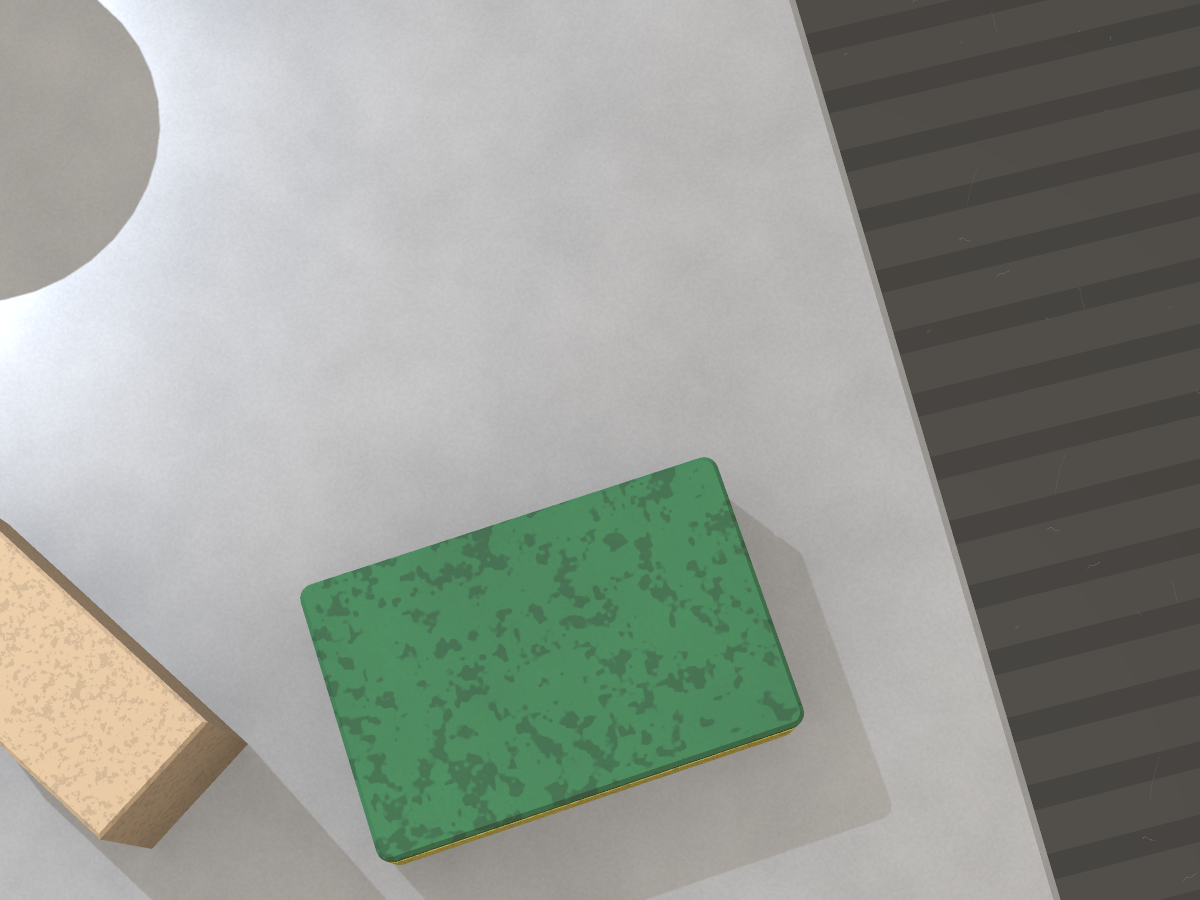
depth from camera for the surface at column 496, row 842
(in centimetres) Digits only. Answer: 46.8
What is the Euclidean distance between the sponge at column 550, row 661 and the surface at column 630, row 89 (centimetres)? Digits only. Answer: 14.8
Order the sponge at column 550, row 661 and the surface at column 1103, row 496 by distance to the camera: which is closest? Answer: sponge at column 550, row 661
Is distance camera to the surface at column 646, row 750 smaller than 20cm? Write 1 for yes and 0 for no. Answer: 0
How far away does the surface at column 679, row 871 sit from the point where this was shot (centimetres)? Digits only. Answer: 46.7
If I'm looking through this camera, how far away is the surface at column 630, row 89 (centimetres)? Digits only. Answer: 51.0
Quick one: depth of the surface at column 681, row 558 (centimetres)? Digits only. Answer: 45.8
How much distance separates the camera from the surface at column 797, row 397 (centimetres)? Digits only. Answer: 49.2
